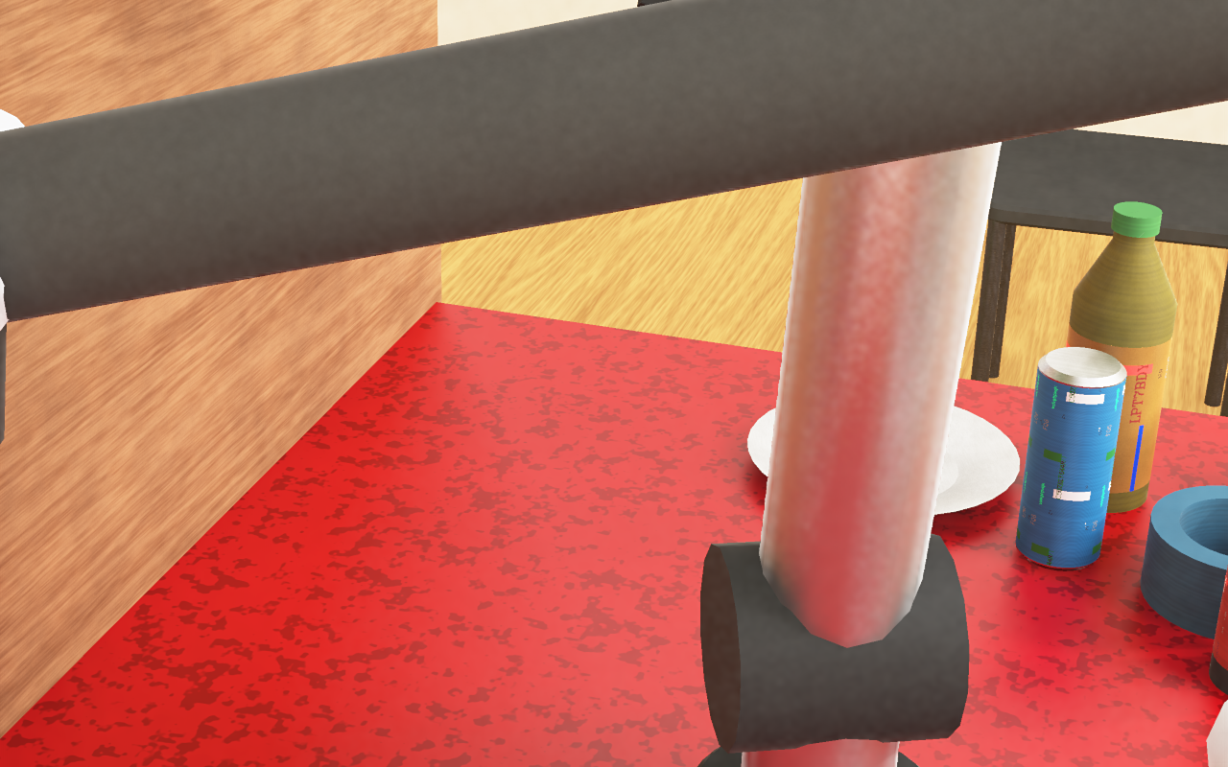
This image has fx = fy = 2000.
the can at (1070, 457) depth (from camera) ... 1.2 m
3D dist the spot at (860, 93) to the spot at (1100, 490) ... 0.7 m
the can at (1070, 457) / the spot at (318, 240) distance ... 0.7 m
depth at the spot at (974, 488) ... 1.3 m
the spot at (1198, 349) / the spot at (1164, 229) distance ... 0.8 m
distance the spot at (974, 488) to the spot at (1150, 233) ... 0.2 m
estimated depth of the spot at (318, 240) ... 0.6 m
